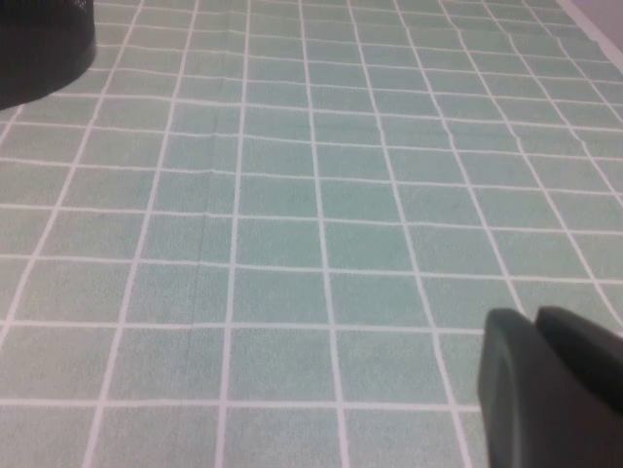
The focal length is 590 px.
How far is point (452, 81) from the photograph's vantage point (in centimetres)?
52.9

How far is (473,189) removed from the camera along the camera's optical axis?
0.41 m

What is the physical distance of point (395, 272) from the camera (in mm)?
339

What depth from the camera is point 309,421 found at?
0.26m

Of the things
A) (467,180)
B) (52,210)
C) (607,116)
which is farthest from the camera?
(607,116)

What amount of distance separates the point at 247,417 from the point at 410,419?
73mm

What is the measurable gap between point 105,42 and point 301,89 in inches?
7.17

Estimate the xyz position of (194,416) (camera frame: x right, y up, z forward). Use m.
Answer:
(-0.050, -0.074, 0.259)

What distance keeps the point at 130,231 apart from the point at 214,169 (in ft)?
0.26

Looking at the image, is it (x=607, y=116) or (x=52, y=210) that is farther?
(x=607, y=116)

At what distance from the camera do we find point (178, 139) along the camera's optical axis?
421 millimetres

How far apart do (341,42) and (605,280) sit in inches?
13.38

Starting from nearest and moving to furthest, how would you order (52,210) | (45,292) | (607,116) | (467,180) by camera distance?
(45,292)
(52,210)
(467,180)
(607,116)

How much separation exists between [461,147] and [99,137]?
26.3 cm

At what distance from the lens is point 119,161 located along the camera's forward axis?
0.40 m

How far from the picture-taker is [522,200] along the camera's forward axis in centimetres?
40.3

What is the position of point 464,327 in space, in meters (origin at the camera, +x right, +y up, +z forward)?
(0.082, -0.042, 0.312)

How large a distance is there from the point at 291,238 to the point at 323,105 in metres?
0.17

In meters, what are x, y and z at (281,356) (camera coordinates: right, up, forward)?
(-0.014, -0.053, 0.287)

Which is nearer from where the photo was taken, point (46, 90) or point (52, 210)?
point (52, 210)

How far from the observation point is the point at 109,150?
0.40m

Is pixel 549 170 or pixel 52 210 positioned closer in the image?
pixel 52 210

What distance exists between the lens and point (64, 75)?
0.46 m
